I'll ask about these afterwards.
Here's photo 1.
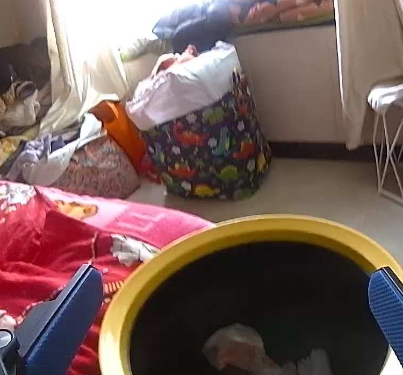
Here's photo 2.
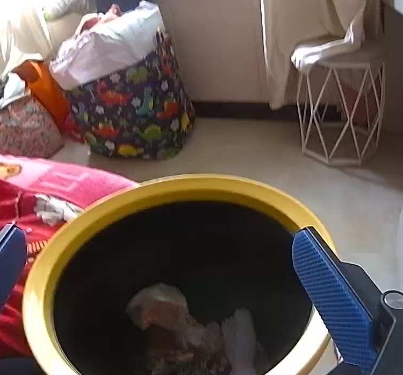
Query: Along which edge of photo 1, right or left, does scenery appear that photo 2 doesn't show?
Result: left
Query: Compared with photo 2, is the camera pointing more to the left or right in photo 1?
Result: left
